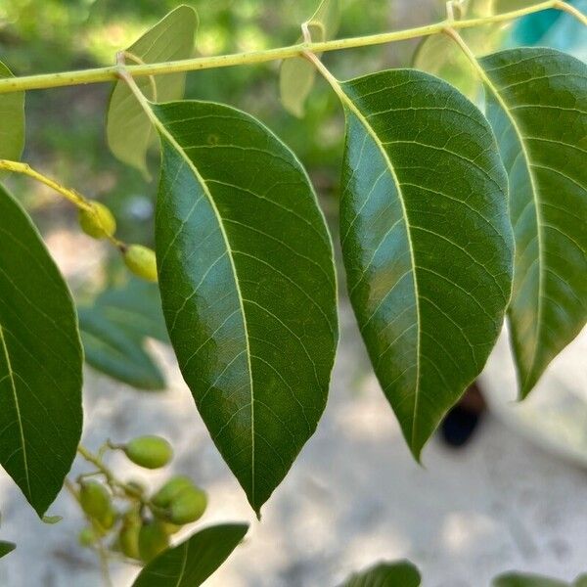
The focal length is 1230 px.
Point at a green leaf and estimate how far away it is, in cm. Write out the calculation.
Pixel: (246, 287)
Endpoints: (213, 105), (257, 513)
Span in pixels = √((257 - 213)² + (513 - 105)²) = 410 px
Actual span ≈ 7.5 cm
Depth = focal length · actual span / span in pixels = 1230 · 7.5 / 410 = 22.5 cm
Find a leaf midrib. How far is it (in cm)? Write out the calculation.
Pixel: (232, 267)
Endpoints: (150, 103), (255, 508)
Span in pixels = √((255 - 150)² + (508 - 103)²) = 418 px
Actual span ≈ 7.8 cm
Depth = focal length · actual span / span in pixels = 1230 · 7.8 / 418 = 23.0 cm
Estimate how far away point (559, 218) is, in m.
0.246
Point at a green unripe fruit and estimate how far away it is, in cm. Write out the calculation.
Pixel: (149, 451)
Endpoints: (124, 449), (172, 454)
Span in pixels = √((172 - 124)² + (454 - 449)²) = 48 px
Actual span ≈ 1.1 cm
Depth = focal length · actual span / span in pixels = 1230 · 1.1 / 48 = 28.2 cm
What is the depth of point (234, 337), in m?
0.226
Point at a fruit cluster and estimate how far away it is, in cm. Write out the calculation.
Pixel: (134, 503)
Endpoints: (85, 514), (202, 489)
Span in pixels = √((202 - 85)² + (514 - 489)²) = 120 px
Actual span ≈ 2.9 cm
Depth = focal length · actual span / span in pixels = 1230 · 2.9 / 120 = 29.7 cm
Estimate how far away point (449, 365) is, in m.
0.235
